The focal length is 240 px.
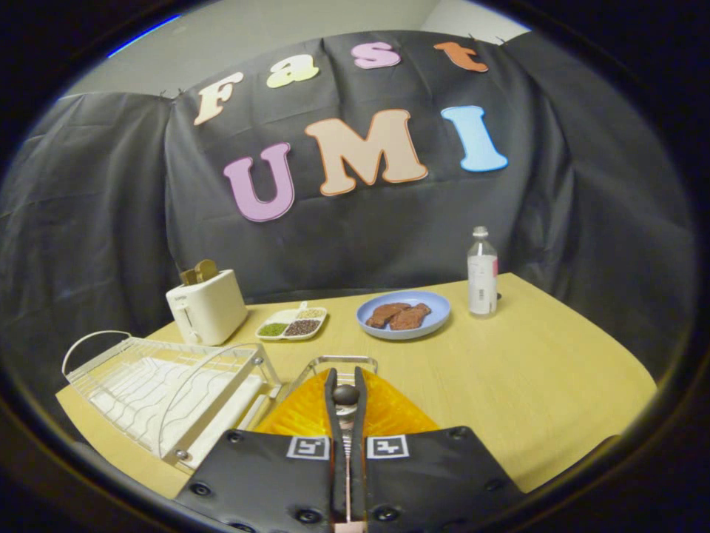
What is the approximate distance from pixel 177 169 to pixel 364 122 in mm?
820

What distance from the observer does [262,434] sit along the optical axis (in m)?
0.062

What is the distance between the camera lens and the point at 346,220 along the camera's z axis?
2.433 feet

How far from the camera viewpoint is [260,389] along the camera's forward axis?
1.015ft

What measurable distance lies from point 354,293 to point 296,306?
0.698 ft

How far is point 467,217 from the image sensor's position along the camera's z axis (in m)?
0.650

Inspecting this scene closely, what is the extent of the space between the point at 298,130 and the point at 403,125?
0.352 meters

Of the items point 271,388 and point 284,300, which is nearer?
point 271,388

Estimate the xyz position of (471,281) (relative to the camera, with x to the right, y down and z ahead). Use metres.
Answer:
(0.214, 0.030, 0.407)

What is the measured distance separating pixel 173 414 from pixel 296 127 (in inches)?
36.96

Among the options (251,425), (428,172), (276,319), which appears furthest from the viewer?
(428,172)

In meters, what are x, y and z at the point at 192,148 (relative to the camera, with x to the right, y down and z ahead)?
(-0.697, -0.605, 0.753)

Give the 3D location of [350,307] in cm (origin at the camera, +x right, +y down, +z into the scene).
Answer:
(-1.2, 11.5, 58.6)

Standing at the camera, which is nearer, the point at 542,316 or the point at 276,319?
the point at 542,316

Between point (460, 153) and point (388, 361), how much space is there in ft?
2.250

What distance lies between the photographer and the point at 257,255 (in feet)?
2.690

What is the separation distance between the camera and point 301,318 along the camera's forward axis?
0.541m

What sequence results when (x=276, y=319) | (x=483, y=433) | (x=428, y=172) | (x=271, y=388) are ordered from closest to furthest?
(x=483, y=433) → (x=271, y=388) → (x=276, y=319) → (x=428, y=172)

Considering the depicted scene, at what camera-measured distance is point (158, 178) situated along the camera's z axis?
29.81 inches

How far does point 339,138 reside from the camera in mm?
682

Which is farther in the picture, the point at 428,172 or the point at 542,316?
the point at 428,172

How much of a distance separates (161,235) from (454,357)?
1152mm

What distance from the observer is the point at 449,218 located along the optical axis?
0.667 meters
